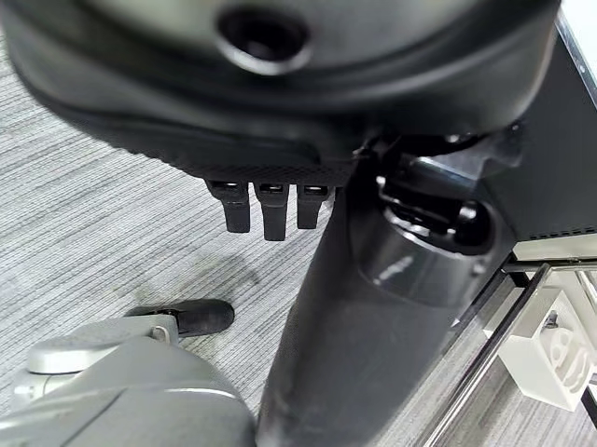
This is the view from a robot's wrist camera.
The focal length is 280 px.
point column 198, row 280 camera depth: 59.7cm.
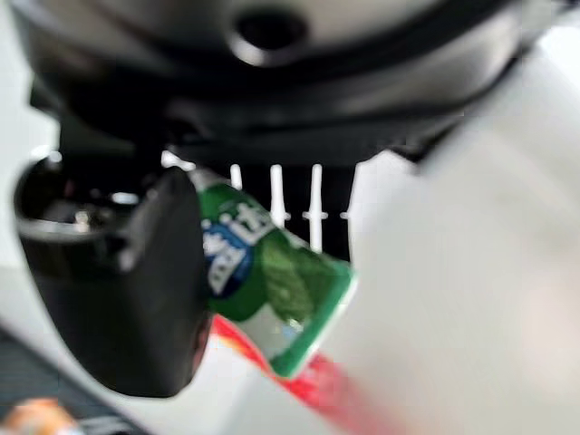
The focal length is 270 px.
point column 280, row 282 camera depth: 8.5cm.
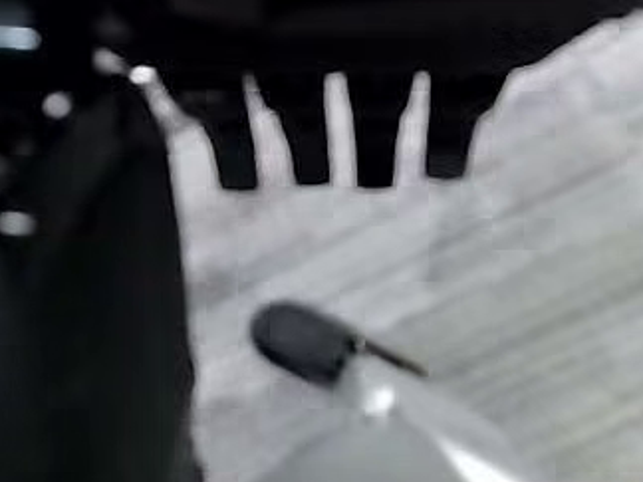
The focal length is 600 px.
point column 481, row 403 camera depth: 60.0cm.
